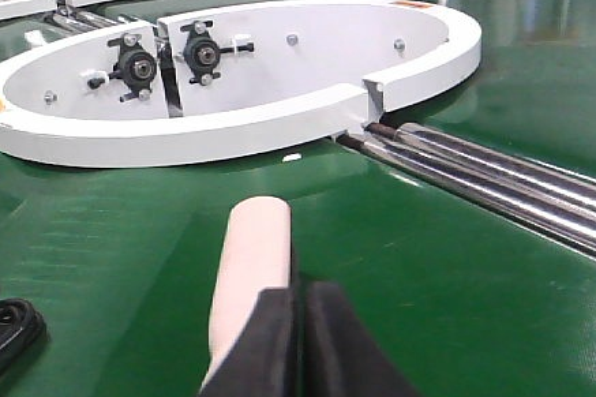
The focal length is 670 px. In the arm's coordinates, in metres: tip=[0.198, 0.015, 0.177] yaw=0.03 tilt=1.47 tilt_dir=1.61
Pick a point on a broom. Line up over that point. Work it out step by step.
Broom: pixel (251, 272)
Spot straight below the gripper: below the image
Offset right in the image ≈ -0.032 m
Offset up in the image ≈ 0.193 m
Image right, in the arm's axes = (cos(yaw), sin(yaw)) = (cos(0.03), sin(0.03)) = (1.000, 0.030)
Image up, in the arm's axes = (-sin(yaw), cos(yaw)) = (-0.030, 1.000)
Move = offset right × image right + offset up × image up = -0.032 × (1.000, 0.030) + 0.193 × (-0.030, 1.000) = (-0.038, 0.192) m
Target = tip + move = (0.198, 0.015) + (-0.038, 0.192) = (0.160, 0.207) m
Length of the move = √((-0.038)² + 0.192²) = 0.196 m
Lined up before the move (within 0.02 m)? 0.196 ≥ 0.02, so no
